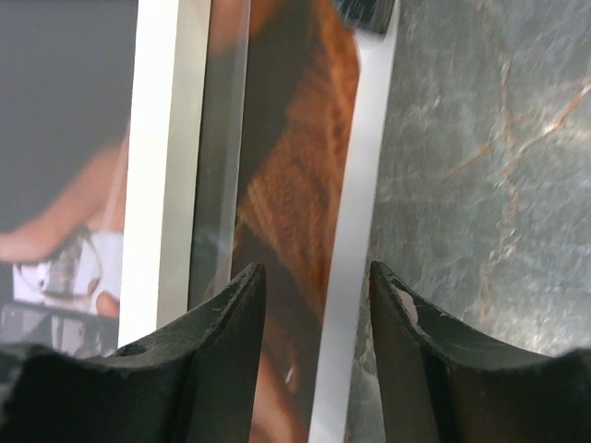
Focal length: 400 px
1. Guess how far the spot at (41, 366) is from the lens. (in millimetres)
Looks like 37 millimetres.
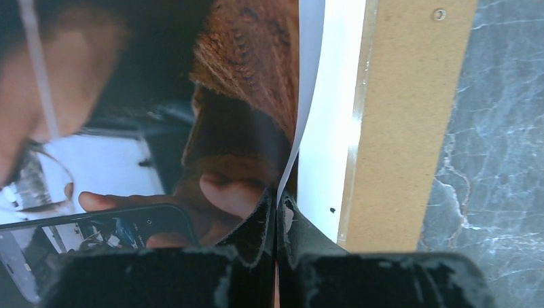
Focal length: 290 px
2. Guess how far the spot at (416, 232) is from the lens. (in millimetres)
Looks like 158 millimetres.
